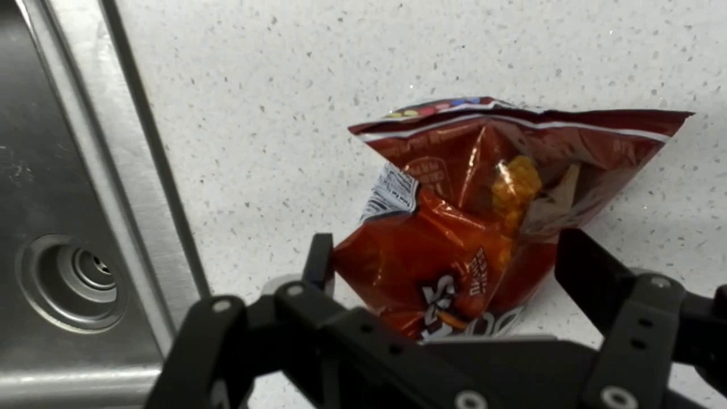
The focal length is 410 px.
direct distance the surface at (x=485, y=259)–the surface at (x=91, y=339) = 46.5 cm.
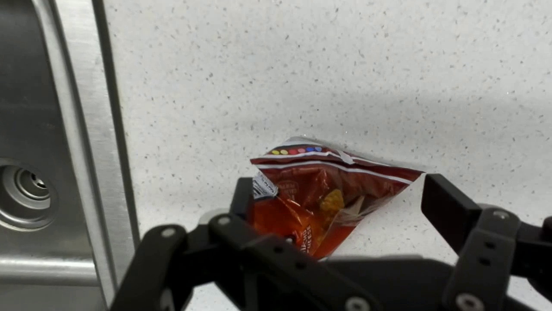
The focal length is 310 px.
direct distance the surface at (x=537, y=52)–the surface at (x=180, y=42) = 27.0 cm.
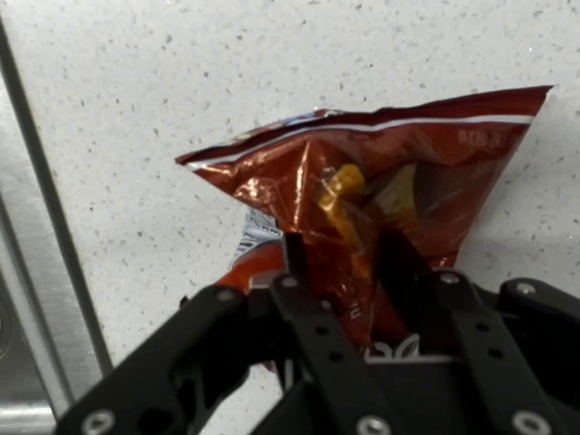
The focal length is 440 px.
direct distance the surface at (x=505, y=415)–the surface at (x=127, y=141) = 18.6 cm.
